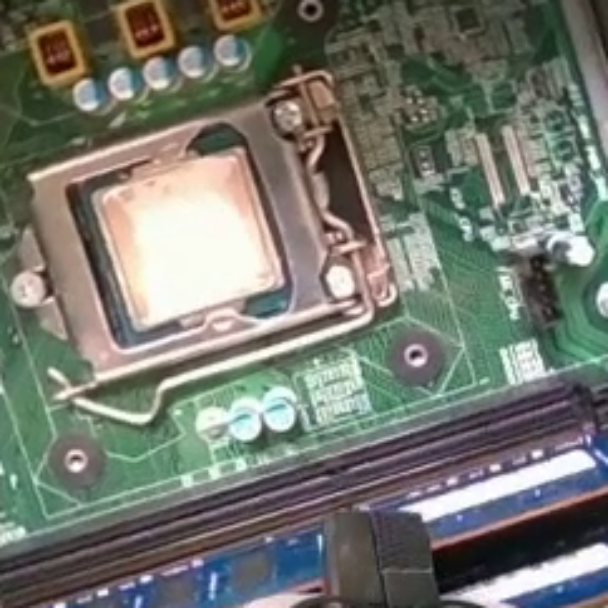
Does the CPU socket stay within the width that fits between gripper fingers opened to 3cm? Write 1 for yes and 0 for no. -> 0
On the screen, to get to the CPU socket, which vertical direction does the green motherboard located at x=207, y=18 need to take? -> down
answer left or right: which way must the green motherboard located at x=207, y=18 move to be horizontally centred in the image? -> right
